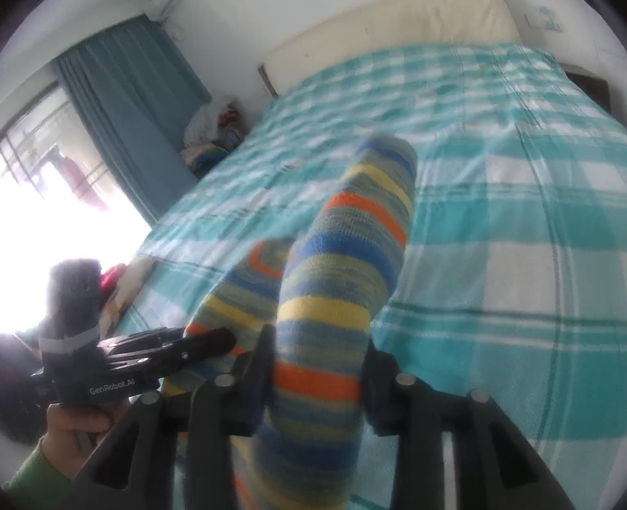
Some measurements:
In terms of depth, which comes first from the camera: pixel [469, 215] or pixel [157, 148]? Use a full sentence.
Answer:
Comparing pixel [469, 215] and pixel [157, 148], the smaller distance from the camera belongs to pixel [469, 215].
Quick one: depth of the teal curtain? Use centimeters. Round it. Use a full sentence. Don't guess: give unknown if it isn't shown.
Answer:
Looking through the camera, the teal curtain is about 135 centimetres away.
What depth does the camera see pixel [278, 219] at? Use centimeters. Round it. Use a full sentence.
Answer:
The distance between the lens and pixel [278, 219] is 42 centimetres.
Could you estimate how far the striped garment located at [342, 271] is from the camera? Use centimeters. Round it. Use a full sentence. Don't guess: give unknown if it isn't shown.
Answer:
The z-distance from the camera to the striped garment located at [342, 271] is 10 centimetres.
